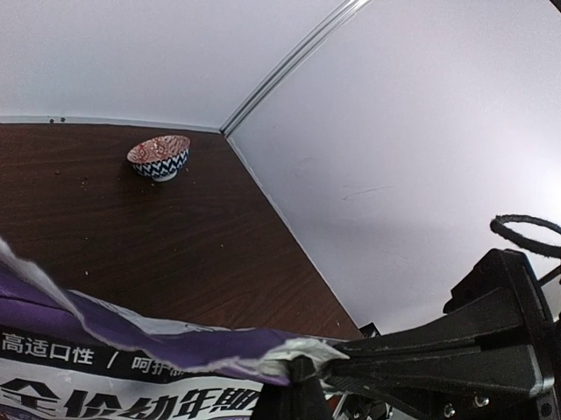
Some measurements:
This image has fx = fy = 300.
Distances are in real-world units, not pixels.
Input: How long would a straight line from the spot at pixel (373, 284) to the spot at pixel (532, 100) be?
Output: approximately 627 millimeters
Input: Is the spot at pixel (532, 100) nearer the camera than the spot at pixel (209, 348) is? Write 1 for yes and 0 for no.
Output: 0
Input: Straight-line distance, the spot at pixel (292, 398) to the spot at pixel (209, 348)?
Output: approximately 37 millimeters
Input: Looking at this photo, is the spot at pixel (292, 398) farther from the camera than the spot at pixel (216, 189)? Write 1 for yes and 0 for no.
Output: 0
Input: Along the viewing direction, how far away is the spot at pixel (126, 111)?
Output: approximately 542 millimeters
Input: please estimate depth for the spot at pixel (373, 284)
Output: approximately 743 millimeters
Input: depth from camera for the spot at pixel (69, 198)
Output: approximately 352 millimeters
